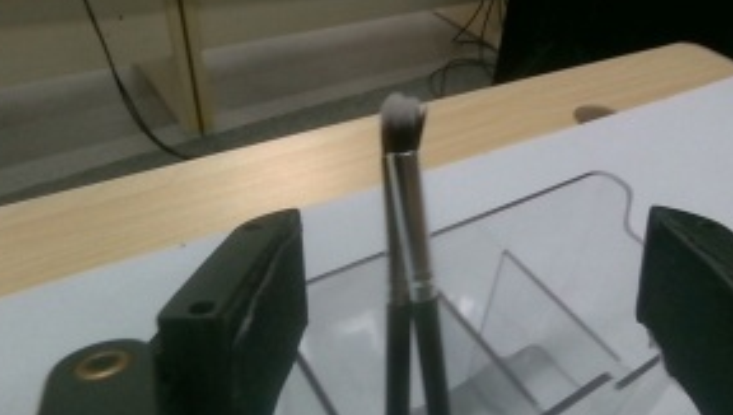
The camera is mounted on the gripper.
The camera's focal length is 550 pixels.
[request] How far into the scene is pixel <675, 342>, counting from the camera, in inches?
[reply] Approximately 3.5 in
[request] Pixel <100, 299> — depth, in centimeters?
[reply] Approximately 26.4 cm
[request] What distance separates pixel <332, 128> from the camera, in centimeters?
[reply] Approximately 42.4 cm
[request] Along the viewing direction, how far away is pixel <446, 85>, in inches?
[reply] Approximately 74.9 in
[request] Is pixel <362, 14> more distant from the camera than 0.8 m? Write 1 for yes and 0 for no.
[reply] 1
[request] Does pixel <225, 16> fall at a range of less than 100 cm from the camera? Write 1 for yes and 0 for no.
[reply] 0
